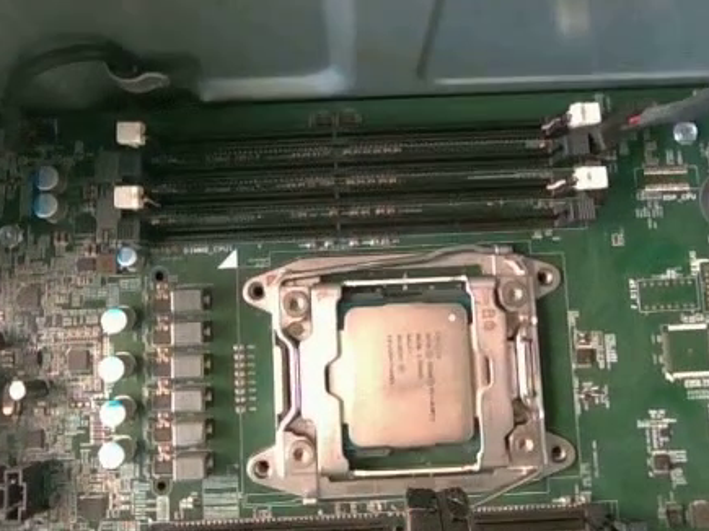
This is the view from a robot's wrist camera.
> Report the depth value at the spot at (217, 310). Give it in cm.
21.2 cm, roughly.
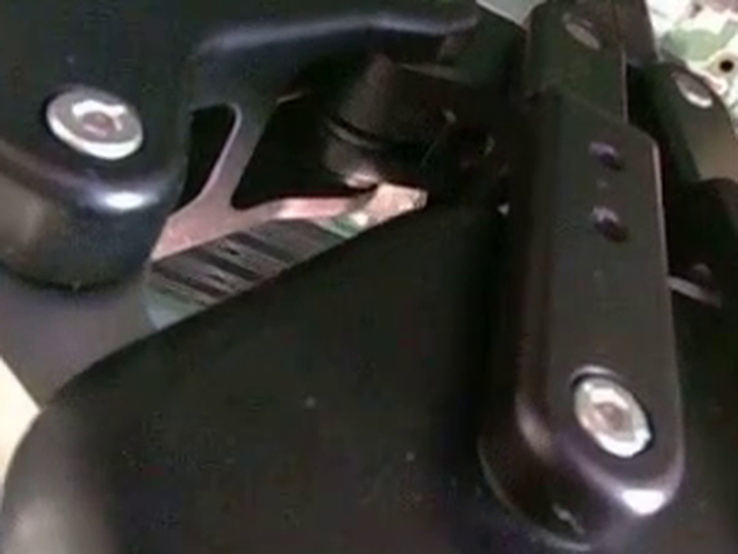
> Report the depth value at the spot at (300, 334). Give it in cm.
6.7 cm, roughly.
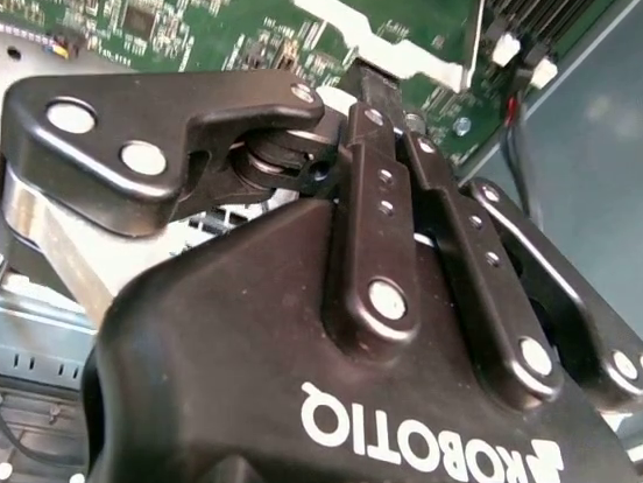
> Report the depth value at the spot at (461, 97). Give it in cm.
20.9 cm, roughly.
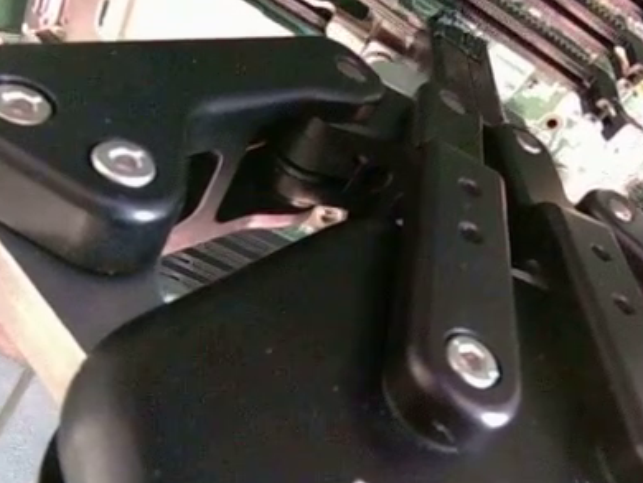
> Report the depth value at the spot at (587, 35). Give it in cm.
14.1 cm, roughly.
